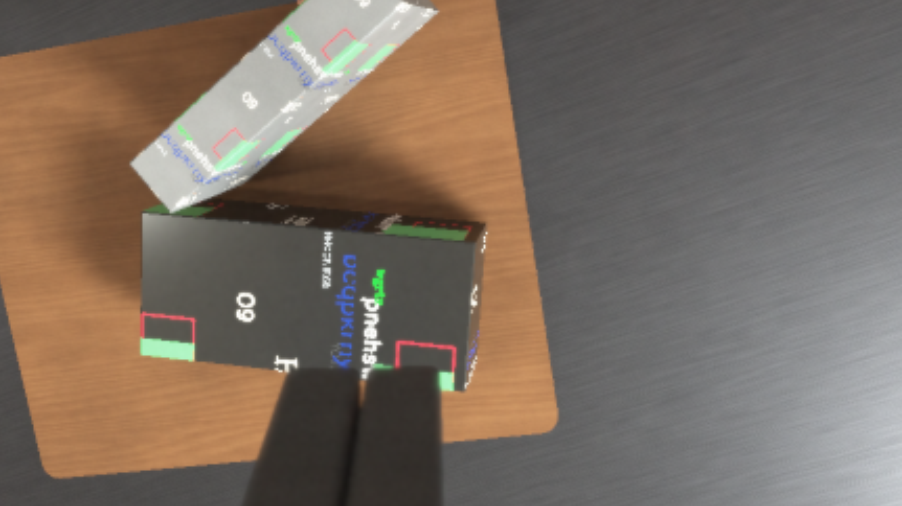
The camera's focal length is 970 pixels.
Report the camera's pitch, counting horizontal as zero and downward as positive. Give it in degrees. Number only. 76
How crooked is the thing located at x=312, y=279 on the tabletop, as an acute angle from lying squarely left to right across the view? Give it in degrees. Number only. 4
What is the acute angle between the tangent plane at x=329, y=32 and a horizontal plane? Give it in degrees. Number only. 0
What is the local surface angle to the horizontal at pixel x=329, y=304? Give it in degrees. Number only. 0
